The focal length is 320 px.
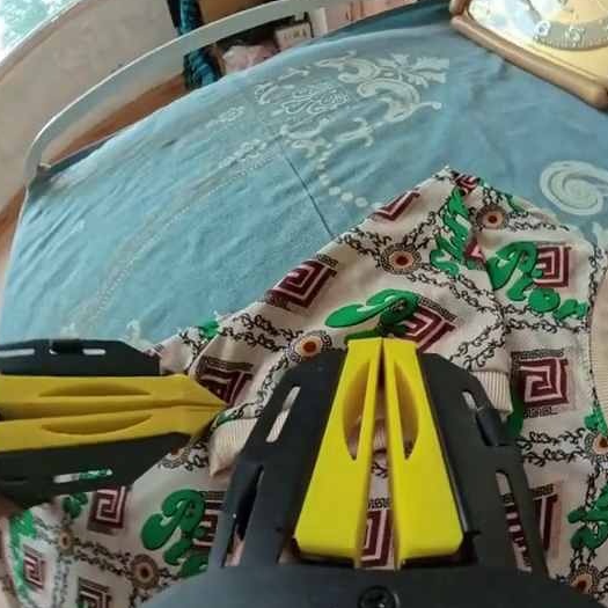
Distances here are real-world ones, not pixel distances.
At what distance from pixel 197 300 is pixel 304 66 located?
47.3 cm

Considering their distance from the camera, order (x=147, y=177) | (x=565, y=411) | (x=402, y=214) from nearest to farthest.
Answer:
1. (x=565, y=411)
2. (x=402, y=214)
3. (x=147, y=177)

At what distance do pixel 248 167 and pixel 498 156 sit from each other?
0.274m

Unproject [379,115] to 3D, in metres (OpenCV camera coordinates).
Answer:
(0.081, -0.237, 0.364)

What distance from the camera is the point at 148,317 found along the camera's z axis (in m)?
0.293

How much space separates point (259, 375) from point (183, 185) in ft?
0.944

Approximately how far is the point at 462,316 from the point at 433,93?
0.347 meters

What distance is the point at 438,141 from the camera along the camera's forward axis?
31.2cm

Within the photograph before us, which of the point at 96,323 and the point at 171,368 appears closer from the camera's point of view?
the point at 171,368

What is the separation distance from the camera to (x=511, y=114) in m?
0.314

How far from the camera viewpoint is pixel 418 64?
16.82 inches

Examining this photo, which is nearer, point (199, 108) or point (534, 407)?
point (534, 407)

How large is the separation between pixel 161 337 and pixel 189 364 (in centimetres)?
6.5

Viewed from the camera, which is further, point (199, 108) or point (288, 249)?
point (199, 108)

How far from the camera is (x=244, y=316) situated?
226 millimetres

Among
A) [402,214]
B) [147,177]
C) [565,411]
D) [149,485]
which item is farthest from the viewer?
[147,177]

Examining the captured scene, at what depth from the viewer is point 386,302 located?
0.712 feet

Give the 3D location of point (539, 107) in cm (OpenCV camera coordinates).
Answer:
(28.8, -27.8, 31.4)

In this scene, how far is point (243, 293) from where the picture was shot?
0.273 m

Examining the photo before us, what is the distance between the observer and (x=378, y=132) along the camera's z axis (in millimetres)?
343

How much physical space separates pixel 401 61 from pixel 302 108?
20.0 cm

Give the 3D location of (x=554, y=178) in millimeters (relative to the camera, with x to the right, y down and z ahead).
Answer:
(239, -137, 249)

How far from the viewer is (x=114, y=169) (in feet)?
1.603
